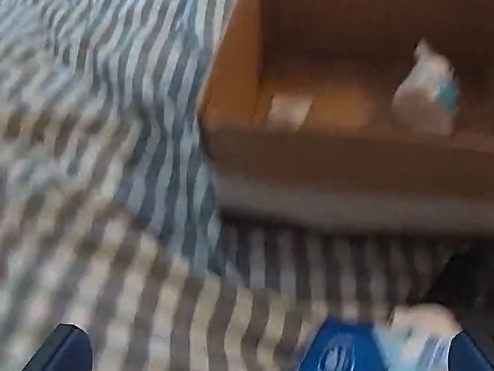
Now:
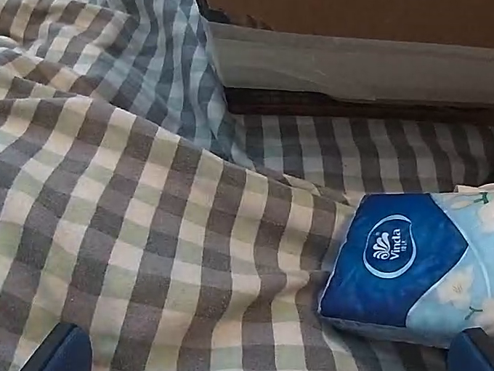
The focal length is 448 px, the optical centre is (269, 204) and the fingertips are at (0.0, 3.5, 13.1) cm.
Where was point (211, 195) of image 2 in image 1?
[210, 310]
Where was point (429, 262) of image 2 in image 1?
out of view
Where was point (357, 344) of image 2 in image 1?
out of view
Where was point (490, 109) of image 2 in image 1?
[437, 234]
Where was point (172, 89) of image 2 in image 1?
[177, 201]
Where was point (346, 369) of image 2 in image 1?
out of view
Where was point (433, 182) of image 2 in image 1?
[381, 300]
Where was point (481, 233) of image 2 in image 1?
[398, 364]
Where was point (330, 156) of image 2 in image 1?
[302, 270]
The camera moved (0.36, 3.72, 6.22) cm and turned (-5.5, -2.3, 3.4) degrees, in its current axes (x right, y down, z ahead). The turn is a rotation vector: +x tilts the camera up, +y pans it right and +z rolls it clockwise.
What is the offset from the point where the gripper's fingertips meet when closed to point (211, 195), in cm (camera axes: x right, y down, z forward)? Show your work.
In image 1: (210, 310)
Lens distortion: small
Corrected for the turn = (210, 310) rotated by (5.5, 2.3, -3.4) degrees = (234, 268)
Parallax in y = 268 − 195 = 73 px
Pixels from centre = 268 − 204 = 64 px
Depth = (focal length × move down − pixels from centre × move ahead) ÷ parallax = (448 × 3.72 − 64 × 6.22) ÷ 73 = (1666.56 − 398.08) ÷ 73 = 1268.48 ÷ 73 = 17.4 cm
Right of the camera = (x − centre x) × depth ÷ focal length = (211 − 269) × 17.4 ÷ 448 = -2.3 cm
Down from the camera = (y − centre y) × depth ÷ focal length = (195 − 204) × 17.4 ÷ 448 = -0.3 cm
Offset = (right, down, depth) − fingertips = (-2.3, -0.3, 17.4) − (0.0, 3.5, 13.1) = (-2.3, -3.8, 4.3) cm
Between the fingers? no
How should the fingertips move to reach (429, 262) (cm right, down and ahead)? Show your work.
In image 1: out of view, so can't triangulate
Depth ≈ 13.2 cm
Right of the camera ≈ 5.0 cm
Down from the camera ≈ 1.8 cm
Offset = (right, down, depth) − fingertips = (5.0, 1.8, 13.2) − (0.0, 3.5, 13.1) = (5.0, -1.7, 0.1) cm
Between the fingers? maybe
